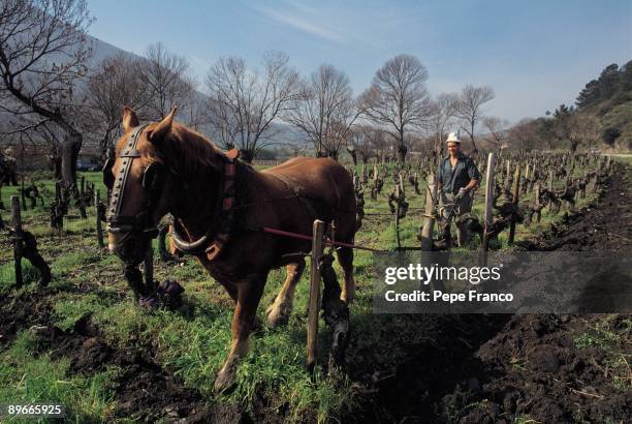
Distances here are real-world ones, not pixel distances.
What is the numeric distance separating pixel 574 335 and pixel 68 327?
5.44m

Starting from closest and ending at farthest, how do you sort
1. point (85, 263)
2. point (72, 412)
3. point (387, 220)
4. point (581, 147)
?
point (72, 412) → point (85, 263) → point (387, 220) → point (581, 147)

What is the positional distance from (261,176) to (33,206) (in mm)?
14148

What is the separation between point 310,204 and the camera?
350 cm

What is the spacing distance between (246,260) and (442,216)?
3812 mm

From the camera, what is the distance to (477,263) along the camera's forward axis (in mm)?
5344

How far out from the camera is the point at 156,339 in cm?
380

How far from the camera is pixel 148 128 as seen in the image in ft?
7.45

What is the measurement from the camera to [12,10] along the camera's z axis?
14.8 m

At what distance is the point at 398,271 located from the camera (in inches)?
204

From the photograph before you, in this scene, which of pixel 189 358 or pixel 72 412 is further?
pixel 189 358

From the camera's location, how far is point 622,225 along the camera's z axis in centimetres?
897

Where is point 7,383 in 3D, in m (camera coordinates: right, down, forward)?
(-2.55, 1.41, 3.05)

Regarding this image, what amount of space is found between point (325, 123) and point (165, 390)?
43.4 meters

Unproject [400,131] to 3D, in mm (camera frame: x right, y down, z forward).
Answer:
(12411, -11802, 54344)

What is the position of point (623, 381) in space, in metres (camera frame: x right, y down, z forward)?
(2.54, 1.39, 3.04)

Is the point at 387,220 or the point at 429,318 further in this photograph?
the point at 387,220

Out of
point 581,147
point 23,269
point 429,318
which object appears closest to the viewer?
point 429,318

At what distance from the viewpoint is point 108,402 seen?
279 centimetres

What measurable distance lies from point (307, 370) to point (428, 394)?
1013mm

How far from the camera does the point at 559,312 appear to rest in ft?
14.1

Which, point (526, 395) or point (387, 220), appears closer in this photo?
point (526, 395)

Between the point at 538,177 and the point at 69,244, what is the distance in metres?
17.6
